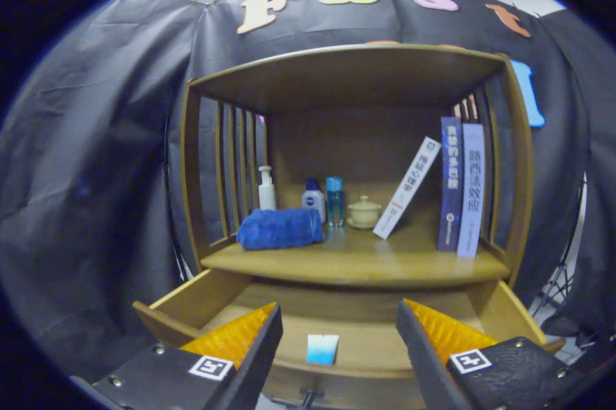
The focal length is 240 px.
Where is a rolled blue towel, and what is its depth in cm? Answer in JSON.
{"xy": [280, 227], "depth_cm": 43.8}
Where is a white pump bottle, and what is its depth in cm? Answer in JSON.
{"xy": [265, 189], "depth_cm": 58.5}
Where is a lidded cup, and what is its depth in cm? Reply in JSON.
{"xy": [366, 212], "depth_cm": 53.6}
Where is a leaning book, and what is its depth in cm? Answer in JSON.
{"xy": [407, 187], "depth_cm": 44.3}
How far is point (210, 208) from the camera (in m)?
0.71
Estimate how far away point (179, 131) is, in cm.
61.6
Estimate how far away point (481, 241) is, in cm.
39.5
